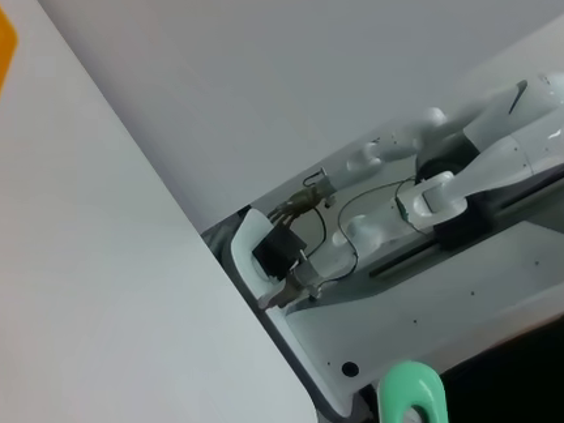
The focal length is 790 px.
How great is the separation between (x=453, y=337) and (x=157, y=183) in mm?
1498

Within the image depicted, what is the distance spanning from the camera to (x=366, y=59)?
2.180 feet

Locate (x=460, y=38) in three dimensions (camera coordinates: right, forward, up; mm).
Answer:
(143, 651, 139)

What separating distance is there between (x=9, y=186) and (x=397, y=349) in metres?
1.697

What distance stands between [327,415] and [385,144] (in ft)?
2.605

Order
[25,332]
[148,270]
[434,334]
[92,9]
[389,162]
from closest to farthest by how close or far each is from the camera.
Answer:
1. [25,332]
2. [148,270]
3. [92,9]
4. [434,334]
5. [389,162]

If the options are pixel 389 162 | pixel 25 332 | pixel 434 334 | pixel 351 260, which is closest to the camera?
pixel 25 332

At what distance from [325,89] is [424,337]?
1.485 m

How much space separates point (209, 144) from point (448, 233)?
1.359 metres

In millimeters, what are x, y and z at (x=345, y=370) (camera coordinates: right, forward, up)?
(167, 2130, -421)

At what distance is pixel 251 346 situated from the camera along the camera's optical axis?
0.682 m

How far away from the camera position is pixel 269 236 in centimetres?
216.3

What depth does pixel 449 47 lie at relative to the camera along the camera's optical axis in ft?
2.147

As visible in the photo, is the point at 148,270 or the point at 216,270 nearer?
the point at 148,270

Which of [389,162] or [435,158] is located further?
[389,162]

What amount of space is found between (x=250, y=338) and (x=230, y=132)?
0.182m

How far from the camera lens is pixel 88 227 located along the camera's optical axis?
1.824 feet

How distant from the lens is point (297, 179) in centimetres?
267.4

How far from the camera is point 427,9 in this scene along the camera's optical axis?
0.647 meters

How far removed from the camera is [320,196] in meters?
2.451

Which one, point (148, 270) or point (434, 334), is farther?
point (434, 334)

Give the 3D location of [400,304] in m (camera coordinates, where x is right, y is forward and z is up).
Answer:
(0.300, 2.052, -0.238)

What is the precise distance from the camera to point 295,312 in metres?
2.139
